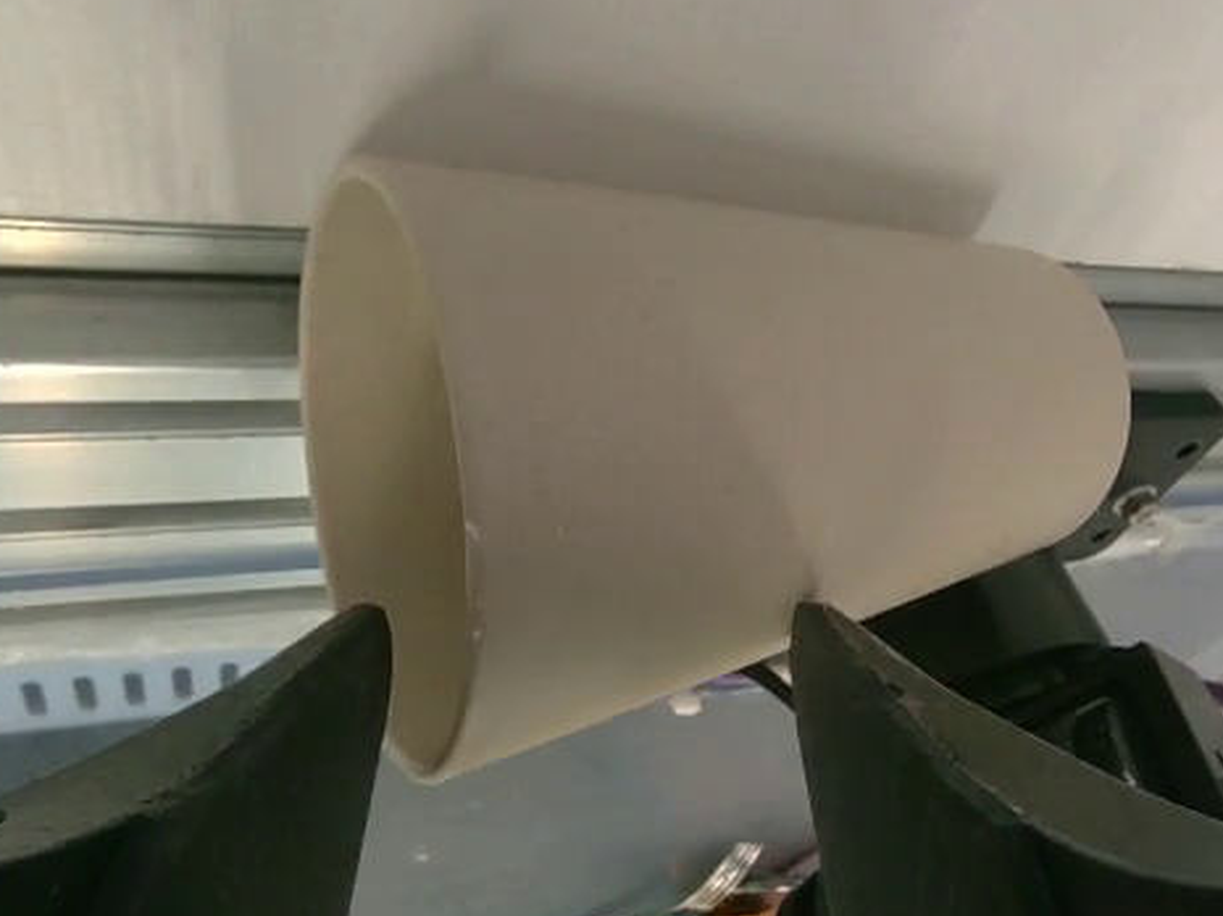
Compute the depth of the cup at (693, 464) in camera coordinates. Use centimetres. 12.1 centimetres
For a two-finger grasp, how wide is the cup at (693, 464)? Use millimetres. 86 millimetres
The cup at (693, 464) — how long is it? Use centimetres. 13.7 centimetres
